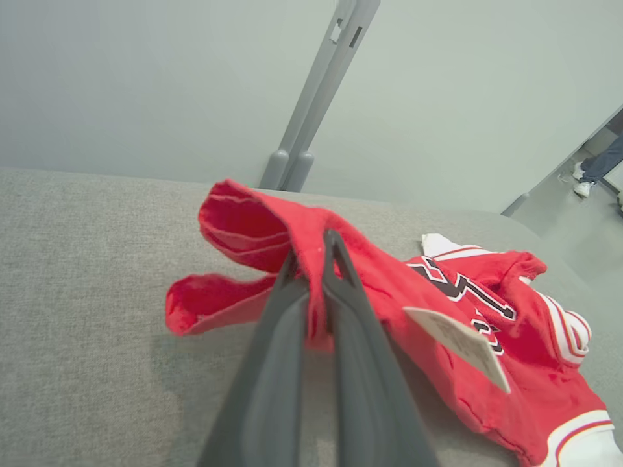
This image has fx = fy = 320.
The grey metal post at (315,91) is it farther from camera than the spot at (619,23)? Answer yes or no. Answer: no
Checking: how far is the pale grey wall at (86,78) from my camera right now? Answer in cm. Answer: Around 43.3cm.
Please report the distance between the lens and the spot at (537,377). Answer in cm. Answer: The camera is 28.4cm from the spot at (537,377).
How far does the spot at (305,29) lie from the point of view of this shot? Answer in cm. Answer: Approximately 48.9cm.
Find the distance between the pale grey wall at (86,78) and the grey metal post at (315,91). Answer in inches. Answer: approx 14.3in
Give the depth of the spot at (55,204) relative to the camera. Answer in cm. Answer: Somewhere near 22.5cm.
